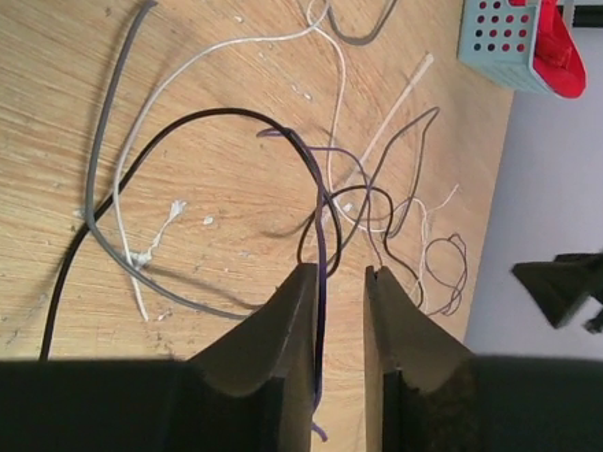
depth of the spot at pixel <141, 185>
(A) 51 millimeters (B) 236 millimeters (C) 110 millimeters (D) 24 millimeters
B
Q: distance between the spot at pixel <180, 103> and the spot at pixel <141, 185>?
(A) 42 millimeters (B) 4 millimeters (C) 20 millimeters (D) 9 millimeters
A
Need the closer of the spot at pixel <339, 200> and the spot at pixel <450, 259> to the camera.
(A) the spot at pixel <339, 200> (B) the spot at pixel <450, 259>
A
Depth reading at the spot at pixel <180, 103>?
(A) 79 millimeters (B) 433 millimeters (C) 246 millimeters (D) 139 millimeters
C
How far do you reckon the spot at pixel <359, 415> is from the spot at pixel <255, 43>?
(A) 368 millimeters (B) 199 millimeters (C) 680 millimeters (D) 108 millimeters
A
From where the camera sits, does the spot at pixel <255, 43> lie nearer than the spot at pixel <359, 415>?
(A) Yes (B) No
A
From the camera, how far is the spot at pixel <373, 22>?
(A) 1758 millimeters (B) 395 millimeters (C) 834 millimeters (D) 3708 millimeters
B
